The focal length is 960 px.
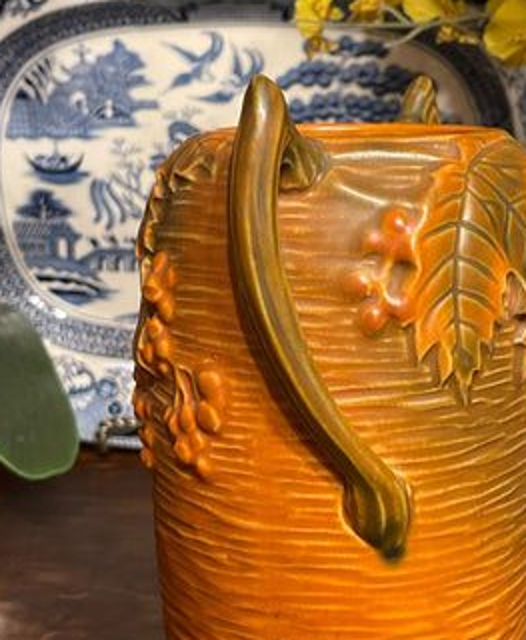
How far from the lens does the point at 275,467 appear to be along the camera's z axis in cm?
31

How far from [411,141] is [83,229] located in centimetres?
45

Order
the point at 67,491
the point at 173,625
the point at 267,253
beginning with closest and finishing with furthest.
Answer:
the point at 267,253, the point at 173,625, the point at 67,491

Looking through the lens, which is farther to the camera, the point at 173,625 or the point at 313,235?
the point at 173,625

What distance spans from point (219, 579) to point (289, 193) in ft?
0.45

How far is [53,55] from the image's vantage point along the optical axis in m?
0.69

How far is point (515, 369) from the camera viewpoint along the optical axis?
323 millimetres

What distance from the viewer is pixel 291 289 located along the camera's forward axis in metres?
0.30

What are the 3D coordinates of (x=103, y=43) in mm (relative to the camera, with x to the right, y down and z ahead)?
(-114, -199, 691)

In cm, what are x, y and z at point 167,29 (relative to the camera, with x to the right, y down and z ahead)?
(-7, -21, 69)

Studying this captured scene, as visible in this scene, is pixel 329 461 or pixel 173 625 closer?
pixel 329 461

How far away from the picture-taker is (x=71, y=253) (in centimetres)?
72

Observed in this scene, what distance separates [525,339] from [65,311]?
1.53 ft

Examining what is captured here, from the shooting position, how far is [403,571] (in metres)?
0.32

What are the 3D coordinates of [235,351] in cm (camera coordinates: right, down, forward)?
(-1, 1, 31)

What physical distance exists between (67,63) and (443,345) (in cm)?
48

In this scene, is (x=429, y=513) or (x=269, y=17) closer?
(x=429, y=513)

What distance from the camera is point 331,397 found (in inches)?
11.8

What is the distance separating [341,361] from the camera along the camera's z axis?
0.30 m

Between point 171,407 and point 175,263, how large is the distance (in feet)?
0.16

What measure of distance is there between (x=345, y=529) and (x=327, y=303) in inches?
2.9

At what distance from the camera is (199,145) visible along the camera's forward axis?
33 cm

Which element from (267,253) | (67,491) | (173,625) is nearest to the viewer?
(267,253)
